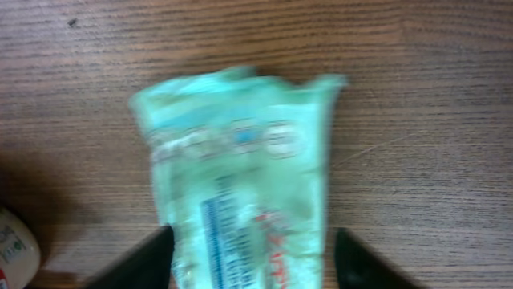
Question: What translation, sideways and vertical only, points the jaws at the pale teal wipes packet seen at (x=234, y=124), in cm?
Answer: left 0.7, then up 3.6

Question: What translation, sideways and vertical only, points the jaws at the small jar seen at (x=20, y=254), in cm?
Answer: left 13.2, then down 4.6

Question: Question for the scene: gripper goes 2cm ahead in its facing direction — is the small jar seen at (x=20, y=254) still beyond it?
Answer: Yes.

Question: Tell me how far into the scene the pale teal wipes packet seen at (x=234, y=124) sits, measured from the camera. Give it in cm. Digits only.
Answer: 9.9

